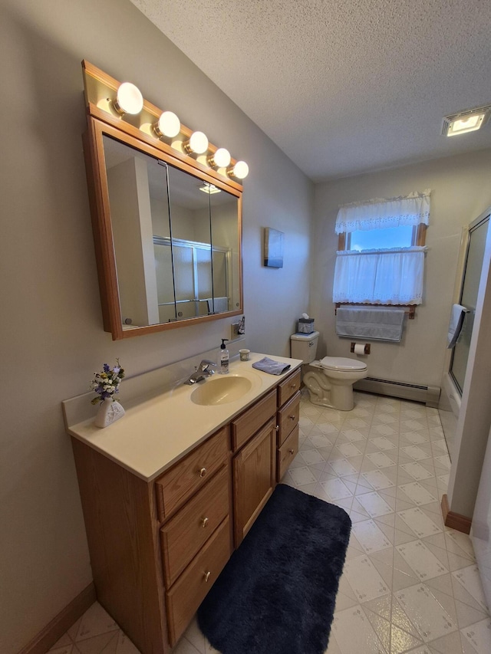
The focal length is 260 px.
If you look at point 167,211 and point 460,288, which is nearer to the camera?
point 167,211

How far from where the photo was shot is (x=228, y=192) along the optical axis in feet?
5.05

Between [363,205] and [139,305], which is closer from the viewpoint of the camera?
[139,305]

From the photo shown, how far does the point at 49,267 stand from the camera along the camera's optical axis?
87cm

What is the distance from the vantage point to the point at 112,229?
37.9 inches

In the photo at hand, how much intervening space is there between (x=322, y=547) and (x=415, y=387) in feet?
6.82

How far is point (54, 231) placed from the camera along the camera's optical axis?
87 centimetres

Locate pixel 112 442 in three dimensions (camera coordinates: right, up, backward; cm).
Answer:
(-44, -38, -85)

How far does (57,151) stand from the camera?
863 millimetres

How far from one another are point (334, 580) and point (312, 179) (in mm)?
3317

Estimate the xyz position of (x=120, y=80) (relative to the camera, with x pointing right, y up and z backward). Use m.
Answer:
(-0.50, 0.99, -1.02)

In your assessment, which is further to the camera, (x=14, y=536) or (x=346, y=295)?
(x=346, y=295)

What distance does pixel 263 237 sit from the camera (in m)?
2.06

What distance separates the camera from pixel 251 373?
4.89 feet

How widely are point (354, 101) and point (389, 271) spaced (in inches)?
62.3

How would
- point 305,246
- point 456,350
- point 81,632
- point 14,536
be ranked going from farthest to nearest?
point 305,246 > point 456,350 > point 81,632 > point 14,536

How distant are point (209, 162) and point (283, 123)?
2.86 ft

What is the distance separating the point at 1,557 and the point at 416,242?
3.41 m

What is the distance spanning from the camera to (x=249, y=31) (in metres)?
1.17

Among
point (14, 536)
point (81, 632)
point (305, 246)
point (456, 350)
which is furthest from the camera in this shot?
point (305, 246)

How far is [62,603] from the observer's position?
98 centimetres

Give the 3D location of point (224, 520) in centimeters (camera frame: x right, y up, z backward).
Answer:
(-9, -81, -107)

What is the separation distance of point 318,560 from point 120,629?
2.89ft
